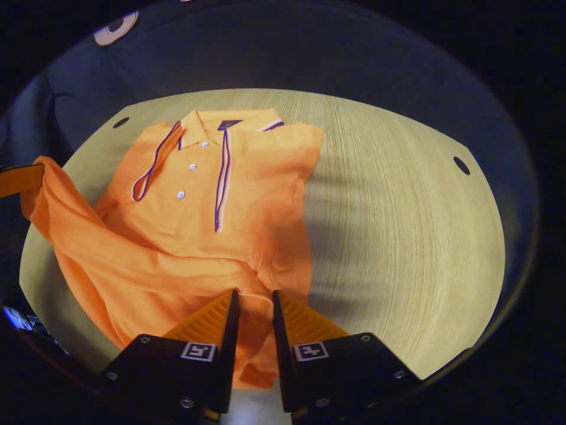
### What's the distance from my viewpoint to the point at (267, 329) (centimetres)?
Approximately 11.7 centimetres.

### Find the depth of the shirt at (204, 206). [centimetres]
Approximately 17.4 centimetres.

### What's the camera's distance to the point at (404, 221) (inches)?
Approximately 7.3 inches.

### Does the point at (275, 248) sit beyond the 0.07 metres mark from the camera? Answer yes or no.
Yes.

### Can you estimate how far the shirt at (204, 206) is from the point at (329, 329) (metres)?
Approximately 0.159 metres.

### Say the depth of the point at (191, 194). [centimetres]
Approximately 18.1 centimetres.

